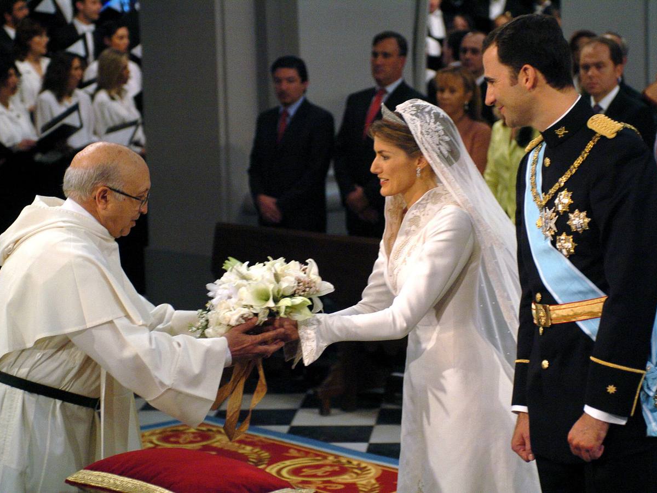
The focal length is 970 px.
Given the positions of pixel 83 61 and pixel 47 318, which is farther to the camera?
pixel 83 61

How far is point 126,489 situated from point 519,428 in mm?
1059

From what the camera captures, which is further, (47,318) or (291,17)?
(291,17)

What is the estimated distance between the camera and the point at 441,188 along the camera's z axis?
328 centimetres

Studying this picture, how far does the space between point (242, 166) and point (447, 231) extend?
16.1 feet

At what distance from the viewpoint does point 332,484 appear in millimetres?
4668

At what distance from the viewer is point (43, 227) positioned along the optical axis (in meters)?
2.84

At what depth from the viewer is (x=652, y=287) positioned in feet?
7.05

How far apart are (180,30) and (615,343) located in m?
6.43

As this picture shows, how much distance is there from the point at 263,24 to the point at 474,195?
4921 millimetres

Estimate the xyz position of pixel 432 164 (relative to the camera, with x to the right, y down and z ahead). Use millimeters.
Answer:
(351, -277, 3247)

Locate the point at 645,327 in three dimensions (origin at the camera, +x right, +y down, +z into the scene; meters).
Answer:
(0.71, 0.18, 2.16)

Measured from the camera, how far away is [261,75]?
25.9 ft

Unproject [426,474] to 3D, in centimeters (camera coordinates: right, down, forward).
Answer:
(32, 74, 314)

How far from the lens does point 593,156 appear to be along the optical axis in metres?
2.27

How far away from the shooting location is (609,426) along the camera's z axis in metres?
2.20

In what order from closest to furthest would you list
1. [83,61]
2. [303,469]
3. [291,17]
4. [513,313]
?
1. [513,313]
2. [303,469]
3. [291,17]
4. [83,61]

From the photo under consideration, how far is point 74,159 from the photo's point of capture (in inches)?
115

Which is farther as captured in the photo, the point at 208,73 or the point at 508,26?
the point at 208,73

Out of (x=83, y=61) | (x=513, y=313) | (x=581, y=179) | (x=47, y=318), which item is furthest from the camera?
(x=83, y=61)

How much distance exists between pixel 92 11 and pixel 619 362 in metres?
9.48

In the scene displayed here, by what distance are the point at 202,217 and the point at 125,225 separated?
5073mm

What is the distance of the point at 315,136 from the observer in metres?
6.76
